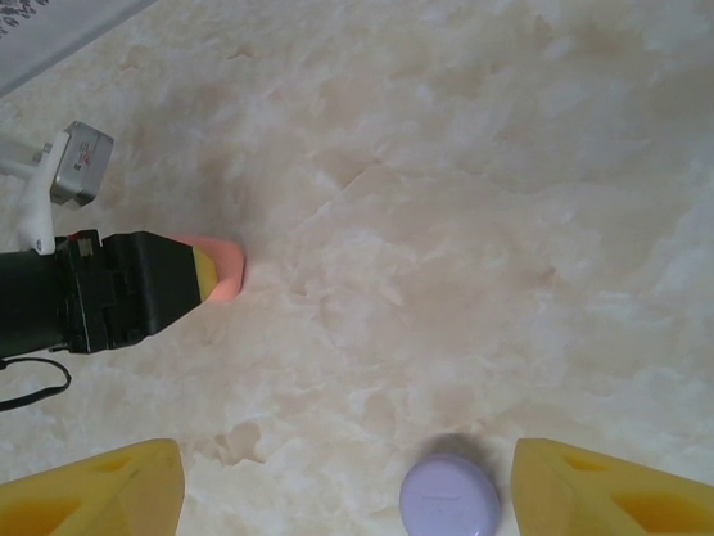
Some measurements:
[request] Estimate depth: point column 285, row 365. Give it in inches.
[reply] ~12.9 inches
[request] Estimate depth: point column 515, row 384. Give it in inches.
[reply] ~10.1 inches
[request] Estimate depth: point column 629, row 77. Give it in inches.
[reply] ~10.3 inches
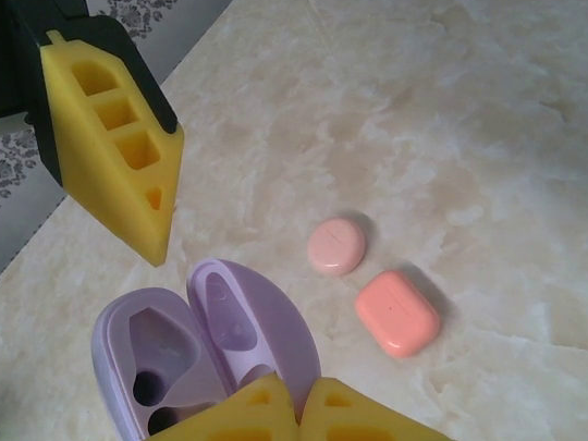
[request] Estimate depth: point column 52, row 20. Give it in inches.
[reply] ~4.7 inches
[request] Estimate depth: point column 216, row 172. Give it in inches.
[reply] ~19.2 inches
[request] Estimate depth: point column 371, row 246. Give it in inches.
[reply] ~13.5 inches
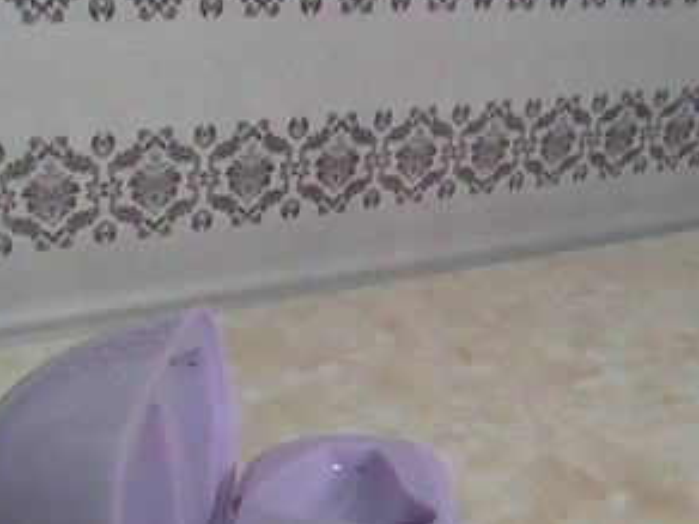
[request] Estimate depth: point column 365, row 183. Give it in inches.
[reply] ~24.6 inches
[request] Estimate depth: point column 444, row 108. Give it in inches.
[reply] ~24.5 inches
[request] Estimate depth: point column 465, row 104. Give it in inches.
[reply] ~24.8 inches
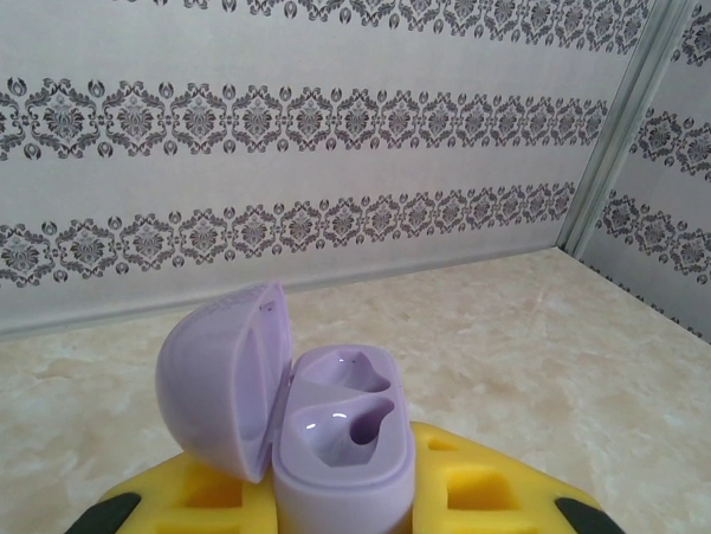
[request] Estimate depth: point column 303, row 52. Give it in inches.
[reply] ~18.9 inches
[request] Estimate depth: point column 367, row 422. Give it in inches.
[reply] ~3.0 inches
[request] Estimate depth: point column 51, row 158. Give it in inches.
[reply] ~16.6 inches
